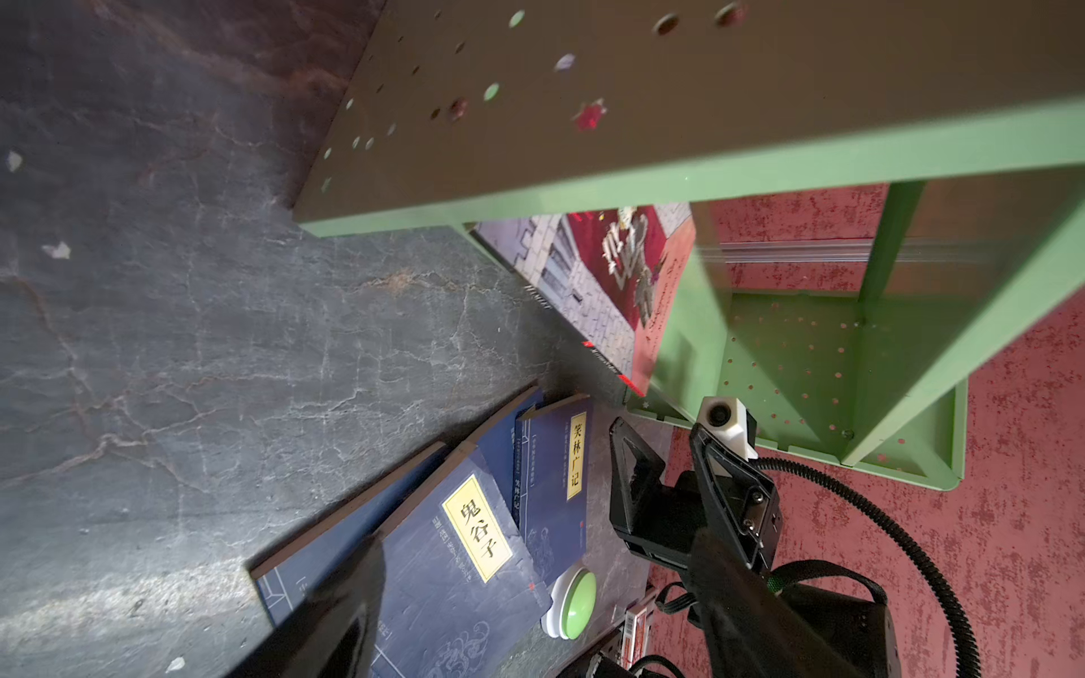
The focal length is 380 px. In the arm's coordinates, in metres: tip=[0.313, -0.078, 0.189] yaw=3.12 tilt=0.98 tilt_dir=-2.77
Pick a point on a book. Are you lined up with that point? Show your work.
Book: pixel (600, 264)
Where the gripper would land if lowered vertically: (262, 408)
Error right in the picture ~ 0.120 m
Error up in the picture ~ 0.070 m
Picture right, in the arm's axes = (cos(yaw), sin(yaw)) = (cos(3.12), sin(3.12)) = (-1.000, 0.022)
Picture up, in the arm's axes = (-sin(yaw), cos(yaw)) = (-0.022, -1.000)
Move = error right * picture right + error up * picture up = 0.120 * (-1.000, 0.022) + 0.070 * (-0.022, -1.000) = (-0.122, -0.067) m
Goal = tip + move = (0.313, -0.078) + (-0.122, -0.067) = (0.191, -0.145) m
Length of the move = sqrt((-0.122)**2 + (-0.067)**2) = 0.139 m
Lined up (within 0.02 m)? 0.139 >= 0.02, so no
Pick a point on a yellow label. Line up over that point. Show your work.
Yellow label: pixel (469, 512)
Where the gripper would land if lowered vertically: (262, 408)
Error right in the picture ~ 0.116 m
Error up in the picture ~ -0.104 m
Picture right, in the arm's axes = (cos(yaw), sin(yaw)) = (cos(3.12), sin(3.12)) = (-1.000, 0.022)
Picture up, in the arm's axes = (-sin(yaw), cos(yaw)) = (-0.022, -1.000)
Move = error right * picture right + error up * picture up = 0.116 * (-1.000, 0.022) + (-0.104) * (-0.022, -1.000) = (-0.114, 0.107) m
Goal = tip + move = (0.313, -0.078) + (-0.114, 0.107) = (0.199, 0.029) m
Length of the move = sqrt((-0.114)**2 + 0.107**2) = 0.156 m
Already lined up (within 0.02 m)? 0.156 >= 0.02, so no
